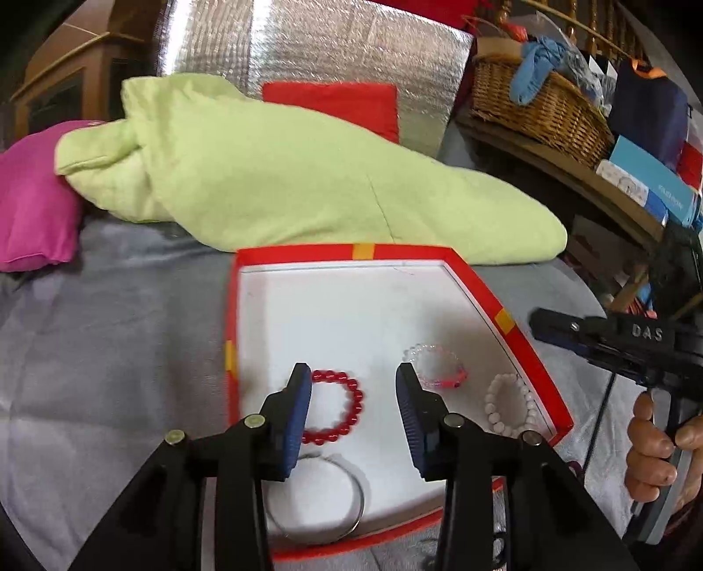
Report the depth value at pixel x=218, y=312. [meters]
around 0.24 meters
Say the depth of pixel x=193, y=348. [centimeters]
around 20 centimeters
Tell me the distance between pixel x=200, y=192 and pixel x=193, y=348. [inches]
around 6 inches
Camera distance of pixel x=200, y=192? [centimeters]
around 23 centimeters
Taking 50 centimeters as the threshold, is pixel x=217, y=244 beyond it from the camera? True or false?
false
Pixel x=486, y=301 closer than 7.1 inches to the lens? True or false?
false
